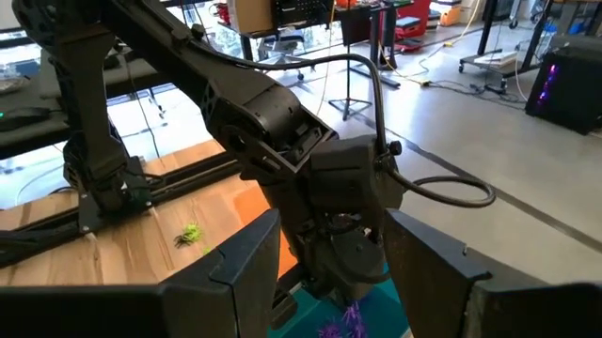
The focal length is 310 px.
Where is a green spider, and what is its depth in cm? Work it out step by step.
Pixel: (191, 235)
Edges: (177, 247), (197, 227)
Span in the image = sqrt((197 - 177)^2 + (247 - 227)^2) = 28 px
Physical span ≈ 4.6 cm
Depth = focal length * physical span / span in the image = 310 * 4.6 / 28 = 50.9 cm
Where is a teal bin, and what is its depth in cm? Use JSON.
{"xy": [381, 309], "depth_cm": 39.8}
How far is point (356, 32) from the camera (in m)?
3.082
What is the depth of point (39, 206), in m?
0.625
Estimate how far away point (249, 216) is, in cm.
53.5
